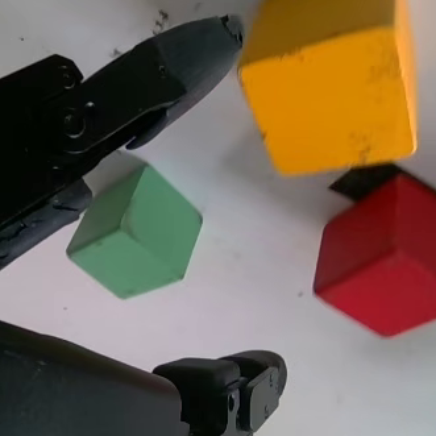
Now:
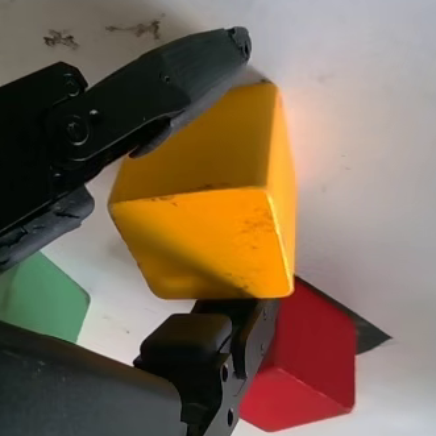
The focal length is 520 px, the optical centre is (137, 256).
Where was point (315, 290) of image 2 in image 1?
[433, 192]
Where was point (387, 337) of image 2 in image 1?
out of view
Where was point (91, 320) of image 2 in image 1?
[202, 245]
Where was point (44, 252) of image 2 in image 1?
[160, 171]
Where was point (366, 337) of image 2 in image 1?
out of view
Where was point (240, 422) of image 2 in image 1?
[350, 358]
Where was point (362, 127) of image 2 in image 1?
out of view
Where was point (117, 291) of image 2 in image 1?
[229, 210]
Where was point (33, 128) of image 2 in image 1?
on the gripper
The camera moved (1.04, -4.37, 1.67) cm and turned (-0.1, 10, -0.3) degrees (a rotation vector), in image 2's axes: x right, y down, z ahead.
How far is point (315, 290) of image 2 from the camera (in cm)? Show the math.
In image 1: (433, 192)
Lens distortion: small
Without the rotation = (433, 192) rotated by (0.1, -10, 0.3) degrees = (323, 197)
Shift in y = 197 - 290 = -93 px
Pixels from centre = 197 - 256 = -59 px
Depth = (focal length × move down - pixels from centre × move ahead) / shift = (520 × (-4.37) - (-59) × 1.67) / (-93) = (-2272.4 - (-98.53)) / (-93) = -2173.87 / (-93) = 23.4 cm
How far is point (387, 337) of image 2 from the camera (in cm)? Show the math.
In image 1: out of view, so can't triangulate
Estimated depth ≈ 24.4 cm
